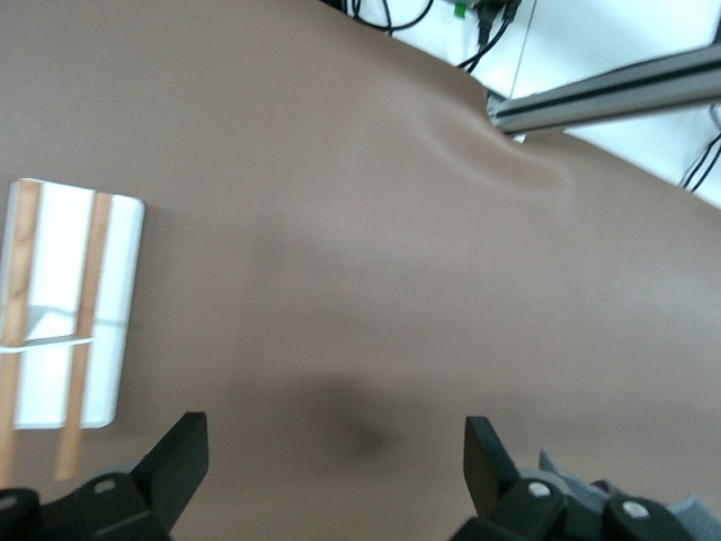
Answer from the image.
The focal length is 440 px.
Query: Which lies at the greater depth: the rack seen at [124, 293] or pixel [279, 493]? Answer in JSON.
Result: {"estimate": "pixel [279, 493]"}
Query: Which of pixel [46, 306] or pixel [383, 88] is the shorter distance from the camera? Answer in JSON.
Result: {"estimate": "pixel [46, 306]"}
Query: Check which of pixel [180, 94] and pixel [463, 26] is farther from the camera. Answer in JSON.
Result: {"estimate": "pixel [463, 26]"}
Query: Which is closest to the camera between pixel [19, 253] and pixel [466, 60]? Answer in JSON.
Result: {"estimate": "pixel [19, 253]"}
